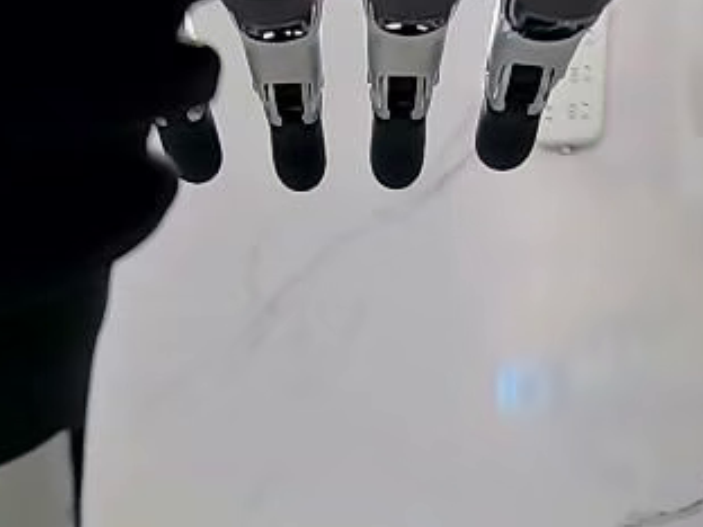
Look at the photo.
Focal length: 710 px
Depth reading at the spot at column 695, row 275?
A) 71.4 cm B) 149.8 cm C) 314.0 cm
A) 71.4 cm
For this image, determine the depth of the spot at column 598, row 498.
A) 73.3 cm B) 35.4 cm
A) 73.3 cm
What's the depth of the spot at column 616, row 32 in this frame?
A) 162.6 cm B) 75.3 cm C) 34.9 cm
B) 75.3 cm
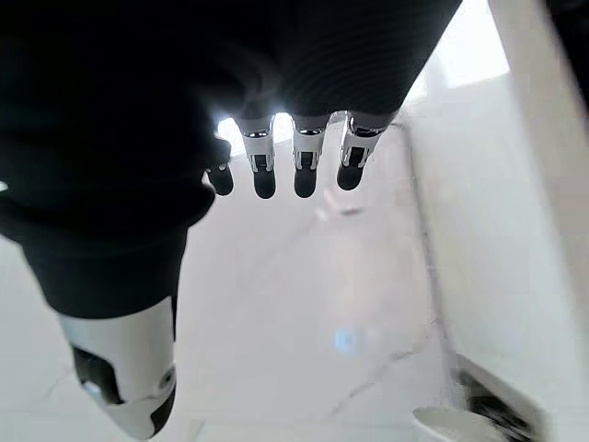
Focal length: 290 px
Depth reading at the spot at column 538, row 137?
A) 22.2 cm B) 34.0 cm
A) 22.2 cm
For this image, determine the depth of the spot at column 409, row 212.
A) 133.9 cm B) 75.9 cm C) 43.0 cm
B) 75.9 cm
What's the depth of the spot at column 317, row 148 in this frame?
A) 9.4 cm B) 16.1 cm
B) 16.1 cm
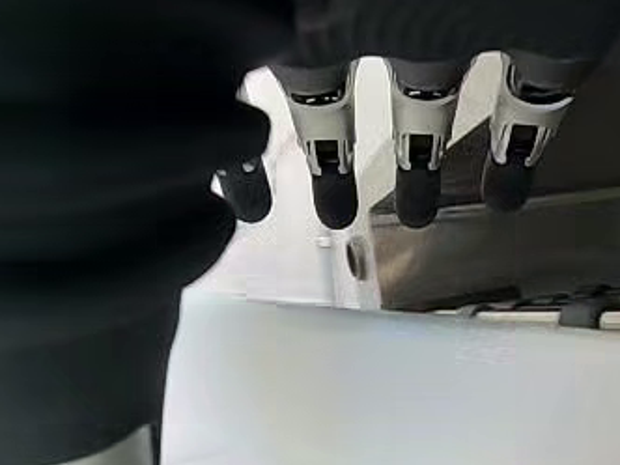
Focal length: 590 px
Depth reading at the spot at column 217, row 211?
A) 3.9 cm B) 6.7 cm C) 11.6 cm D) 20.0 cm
B) 6.7 cm
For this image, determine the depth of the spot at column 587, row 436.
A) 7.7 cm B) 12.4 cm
B) 12.4 cm
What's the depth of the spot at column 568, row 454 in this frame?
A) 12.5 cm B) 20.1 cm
A) 12.5 cm
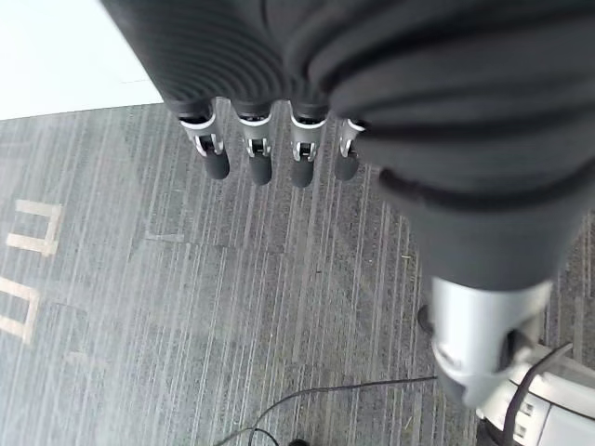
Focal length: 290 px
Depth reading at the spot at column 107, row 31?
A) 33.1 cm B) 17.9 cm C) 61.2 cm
C) 61.2 cm
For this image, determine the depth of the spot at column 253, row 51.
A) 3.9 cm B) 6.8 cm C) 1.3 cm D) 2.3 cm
B) 6.8 cm
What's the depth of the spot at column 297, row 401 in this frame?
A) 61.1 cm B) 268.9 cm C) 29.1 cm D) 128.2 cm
A) 61.1 cm
